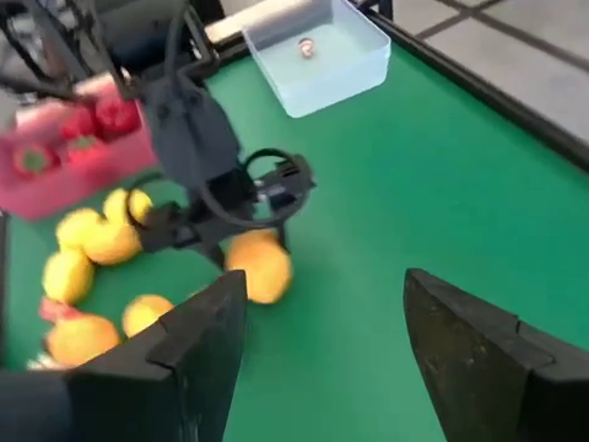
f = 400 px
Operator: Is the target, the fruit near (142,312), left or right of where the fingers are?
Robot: Easy: left.
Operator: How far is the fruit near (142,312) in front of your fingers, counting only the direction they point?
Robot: 27.3 cm or so.
